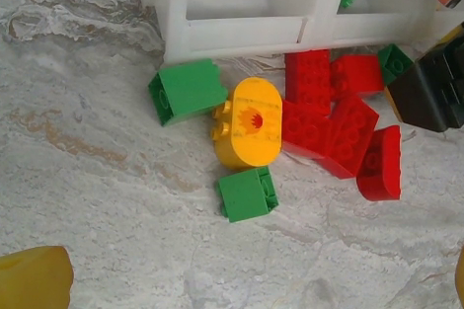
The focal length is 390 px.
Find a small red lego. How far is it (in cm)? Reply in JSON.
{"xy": [380, 173], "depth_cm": 31.2}
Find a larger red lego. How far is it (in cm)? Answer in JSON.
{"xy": [353, 118], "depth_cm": 32.1}
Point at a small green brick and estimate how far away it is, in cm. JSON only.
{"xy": [395, 62], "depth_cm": 34.8}
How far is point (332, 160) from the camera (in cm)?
30.0
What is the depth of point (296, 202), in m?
0.304
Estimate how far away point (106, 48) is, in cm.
26.3
